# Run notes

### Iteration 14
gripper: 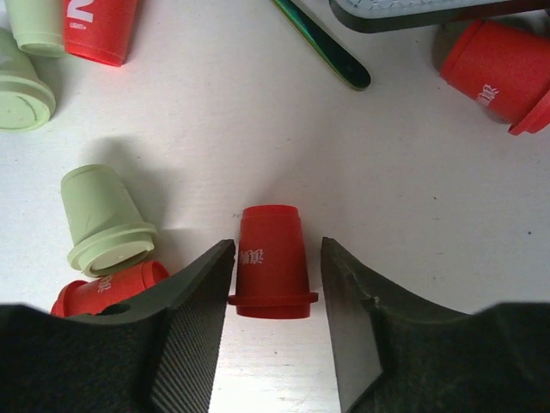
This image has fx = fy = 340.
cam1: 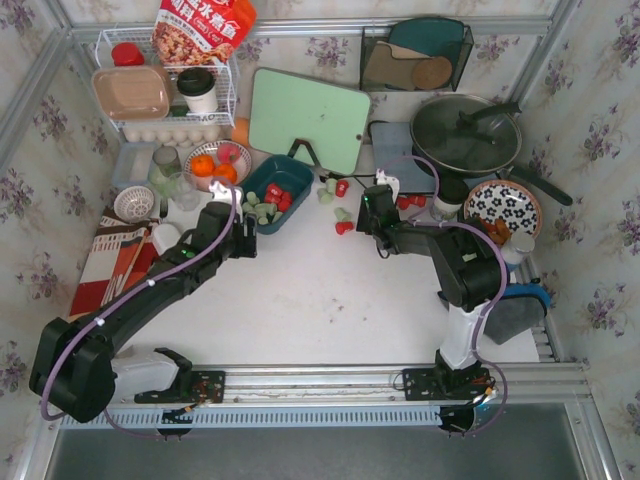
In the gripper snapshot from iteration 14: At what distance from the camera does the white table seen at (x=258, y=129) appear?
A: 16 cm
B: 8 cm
A

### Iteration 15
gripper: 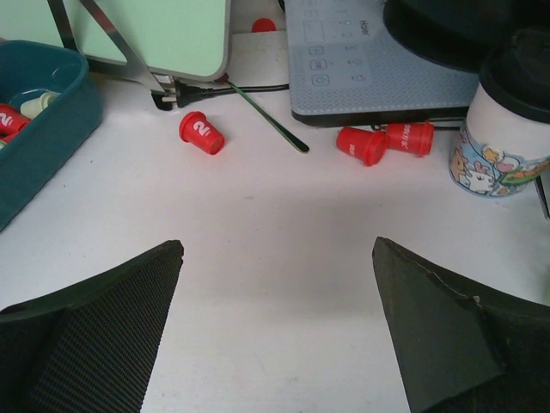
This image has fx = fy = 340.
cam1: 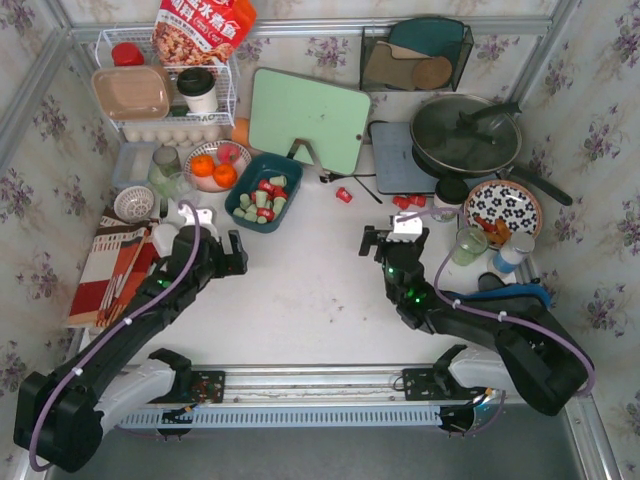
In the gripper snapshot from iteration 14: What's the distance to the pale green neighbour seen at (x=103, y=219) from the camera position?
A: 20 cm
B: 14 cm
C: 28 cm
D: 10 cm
B
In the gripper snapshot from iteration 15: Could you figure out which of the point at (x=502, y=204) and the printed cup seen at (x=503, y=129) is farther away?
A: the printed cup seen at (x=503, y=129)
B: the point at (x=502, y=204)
B
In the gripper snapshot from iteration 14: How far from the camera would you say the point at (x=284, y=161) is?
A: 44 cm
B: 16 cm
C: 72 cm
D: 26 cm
B
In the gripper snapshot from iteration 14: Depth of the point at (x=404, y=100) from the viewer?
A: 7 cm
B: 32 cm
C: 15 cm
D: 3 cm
C
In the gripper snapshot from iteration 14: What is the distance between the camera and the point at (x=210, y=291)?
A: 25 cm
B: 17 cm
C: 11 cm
C
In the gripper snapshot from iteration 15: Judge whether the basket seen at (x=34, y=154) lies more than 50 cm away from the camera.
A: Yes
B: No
B
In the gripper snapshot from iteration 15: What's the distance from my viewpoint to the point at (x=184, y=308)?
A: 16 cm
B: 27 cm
B
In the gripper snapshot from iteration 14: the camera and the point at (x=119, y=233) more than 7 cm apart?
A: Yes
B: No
A
